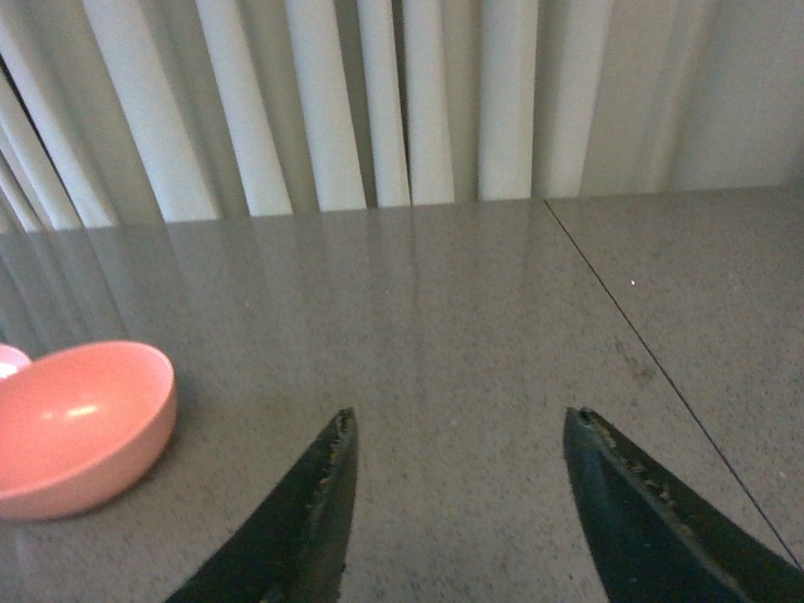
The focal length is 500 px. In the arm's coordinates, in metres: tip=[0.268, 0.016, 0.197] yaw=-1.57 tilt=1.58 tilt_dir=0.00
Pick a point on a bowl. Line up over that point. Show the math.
Bowl: at (79, 429)
Spot straight below the gripper: below the picture
Offset right in the picture: about -0.257 m
Offset up in the picture: about 0.197 m
Picture right, in the arm's axes = (cos(yaw), sin(yaw)) = (cos(-1.57), sin(-1.57)) = (0.001, -1.000)
Picture up, in the arm's axes = (-sin(yaw), cos(yaw)) = (1.000, 0.001)
Move = offset right * picture right + offset up * picture up = -0.257 * (0.001, -1.000) + 0.197 * (1.000, 0.001) = (0.197, 0.257) m
New position = tip + move = (0.268, 0.016) + (0.197, 0.257) = (0.465, 0.273) m
Length of the move = sqrt(0.197^2 + 0.257^2) = 0.324 m
Lined up already (within 0.02 m)? 0.324 >= 0.02, so no
